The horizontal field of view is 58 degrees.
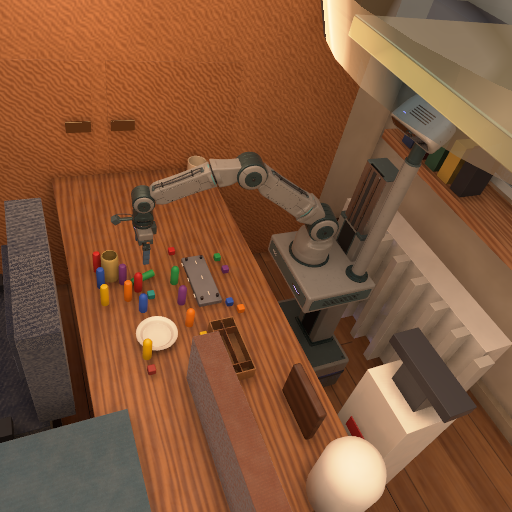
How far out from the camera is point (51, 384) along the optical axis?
1.367m

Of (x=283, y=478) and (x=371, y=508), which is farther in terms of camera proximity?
(x=371, y=508)

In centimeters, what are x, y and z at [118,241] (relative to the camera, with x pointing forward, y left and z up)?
(186.4, 55.1, 5.8)

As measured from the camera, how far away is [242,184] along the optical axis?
146.9cm

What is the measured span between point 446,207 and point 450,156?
580 mm

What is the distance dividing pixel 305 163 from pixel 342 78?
0.497m

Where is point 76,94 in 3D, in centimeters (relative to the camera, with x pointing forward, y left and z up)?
(183.7, 70.9, 63.7)

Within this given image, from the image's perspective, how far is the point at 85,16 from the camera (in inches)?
65.13

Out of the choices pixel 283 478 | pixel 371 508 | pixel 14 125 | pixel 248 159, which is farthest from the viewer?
pixel 371 508

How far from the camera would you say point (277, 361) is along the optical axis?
160.8cm

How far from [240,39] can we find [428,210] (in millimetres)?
1458

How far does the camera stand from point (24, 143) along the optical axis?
189.8 centimetres

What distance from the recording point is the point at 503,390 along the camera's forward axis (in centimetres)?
241.0

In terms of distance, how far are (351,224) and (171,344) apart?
82.4 centimetres

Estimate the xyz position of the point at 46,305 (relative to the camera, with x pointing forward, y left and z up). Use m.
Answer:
(1.263, 0.569, -0.134)

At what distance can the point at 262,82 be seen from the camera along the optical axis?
6.956ft

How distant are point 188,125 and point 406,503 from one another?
196.0 cm

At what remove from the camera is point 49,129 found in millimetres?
1896

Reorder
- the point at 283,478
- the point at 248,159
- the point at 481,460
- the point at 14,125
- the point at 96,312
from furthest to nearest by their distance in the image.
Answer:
the point at 481,460, the point at 14,125, the point at 96,312, the point at 248,159, the point at 283,478

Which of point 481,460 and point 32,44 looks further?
point 481,460

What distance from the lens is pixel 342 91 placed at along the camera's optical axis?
2.332 m

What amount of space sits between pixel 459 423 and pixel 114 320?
1.852 m

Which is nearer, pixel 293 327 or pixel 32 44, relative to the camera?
pixel 32 44
